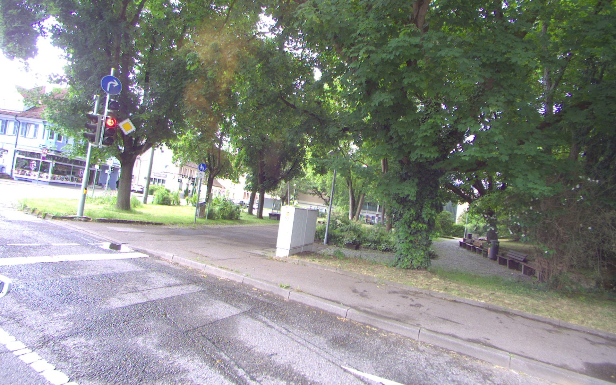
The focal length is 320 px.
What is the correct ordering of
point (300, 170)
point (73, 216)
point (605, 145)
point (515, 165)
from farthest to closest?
point (300, 170), point (73, 216), point (605, 145), point (515, 165)

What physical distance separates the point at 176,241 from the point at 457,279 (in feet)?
25.9

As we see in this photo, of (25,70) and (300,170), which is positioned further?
(300,170)

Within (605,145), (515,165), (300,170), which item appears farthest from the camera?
(300,170)

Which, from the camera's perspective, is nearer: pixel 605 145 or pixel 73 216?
pixel 605 145

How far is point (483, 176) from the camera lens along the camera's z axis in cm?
859

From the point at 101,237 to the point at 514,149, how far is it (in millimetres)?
9852

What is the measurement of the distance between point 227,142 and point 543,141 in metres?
27.0

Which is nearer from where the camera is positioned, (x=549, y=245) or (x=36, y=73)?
(x=549, y=245)

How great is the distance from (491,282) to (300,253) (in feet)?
17.4

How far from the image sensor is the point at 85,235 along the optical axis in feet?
26.8

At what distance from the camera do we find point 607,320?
5.85 m

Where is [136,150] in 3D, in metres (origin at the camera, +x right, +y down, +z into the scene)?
(-8.72, -2.46, 15.97)

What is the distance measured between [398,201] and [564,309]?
412 centimetres

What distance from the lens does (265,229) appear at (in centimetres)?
1788

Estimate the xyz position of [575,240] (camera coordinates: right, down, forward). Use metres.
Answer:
(6.02, 0.86, 7.17)

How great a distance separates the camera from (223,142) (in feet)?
113

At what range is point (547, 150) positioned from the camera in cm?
721

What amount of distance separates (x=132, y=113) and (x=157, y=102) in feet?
11.6

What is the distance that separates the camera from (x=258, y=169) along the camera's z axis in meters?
27.7

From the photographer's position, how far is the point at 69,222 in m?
9.93

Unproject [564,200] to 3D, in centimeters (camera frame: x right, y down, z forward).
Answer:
(513, -2, 637)

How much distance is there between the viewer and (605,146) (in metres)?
9.39
